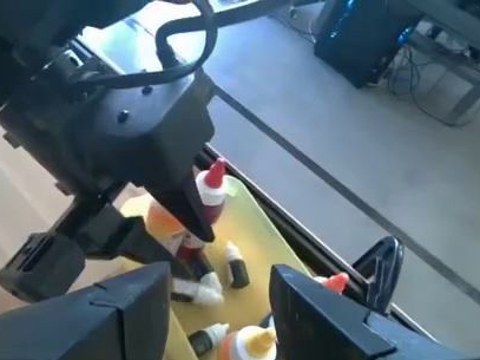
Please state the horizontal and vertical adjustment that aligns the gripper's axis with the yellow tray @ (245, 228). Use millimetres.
right by 44 millimetres, down by 91 millimetres
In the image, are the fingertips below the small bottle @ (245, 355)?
no
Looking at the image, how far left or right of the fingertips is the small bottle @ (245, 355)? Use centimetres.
right by 2.4 centimetres
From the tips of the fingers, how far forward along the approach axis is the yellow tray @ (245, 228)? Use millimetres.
~252 millimetres
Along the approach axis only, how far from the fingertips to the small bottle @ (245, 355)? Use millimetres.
~93 millimetres
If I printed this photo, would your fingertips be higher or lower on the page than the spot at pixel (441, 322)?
higher
